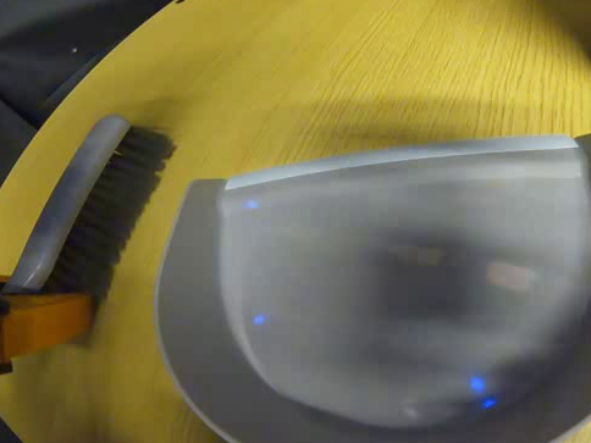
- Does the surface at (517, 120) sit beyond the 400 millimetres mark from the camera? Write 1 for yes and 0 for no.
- 0
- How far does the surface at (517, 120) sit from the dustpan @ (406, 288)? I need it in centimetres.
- around 12.1 centimetres
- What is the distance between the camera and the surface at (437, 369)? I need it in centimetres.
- around 12.9 centimetres
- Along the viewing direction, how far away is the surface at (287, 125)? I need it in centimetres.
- around 22.4 centimetres
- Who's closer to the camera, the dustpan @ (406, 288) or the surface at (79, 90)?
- the dustpan @ (406, 288)
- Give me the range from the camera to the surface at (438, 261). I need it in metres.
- around 0.149 metres
